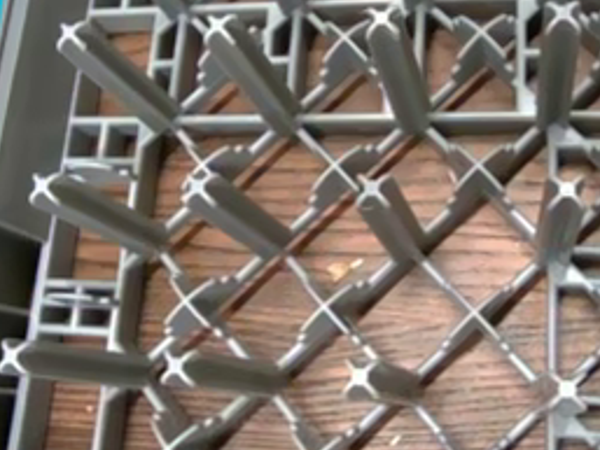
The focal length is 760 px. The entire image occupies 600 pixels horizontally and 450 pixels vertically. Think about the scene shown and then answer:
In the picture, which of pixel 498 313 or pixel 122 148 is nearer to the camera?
pixel 498 313

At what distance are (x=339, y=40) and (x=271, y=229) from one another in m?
0.084

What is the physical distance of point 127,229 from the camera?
28.7 centimetres

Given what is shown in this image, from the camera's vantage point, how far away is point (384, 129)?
0.998 ft

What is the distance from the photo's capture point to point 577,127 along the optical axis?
0.935ft

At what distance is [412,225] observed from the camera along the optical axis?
267mm

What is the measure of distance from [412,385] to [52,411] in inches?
5.97

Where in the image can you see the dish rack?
(552,215)

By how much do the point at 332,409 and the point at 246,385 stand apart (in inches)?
1.96

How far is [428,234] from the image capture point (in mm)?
288

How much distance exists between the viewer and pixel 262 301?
0.308 metres

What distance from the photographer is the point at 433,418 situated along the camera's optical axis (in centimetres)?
27.8

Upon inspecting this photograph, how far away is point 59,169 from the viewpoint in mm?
333

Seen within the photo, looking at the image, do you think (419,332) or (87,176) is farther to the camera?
(87,176)

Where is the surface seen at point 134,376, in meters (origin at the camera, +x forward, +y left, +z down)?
(0.291, 0.061, 0.057)

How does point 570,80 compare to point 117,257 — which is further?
point 117,257

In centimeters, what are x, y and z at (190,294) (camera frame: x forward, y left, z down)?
(29.3, 4.1, 2.7)

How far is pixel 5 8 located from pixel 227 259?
0.434ft
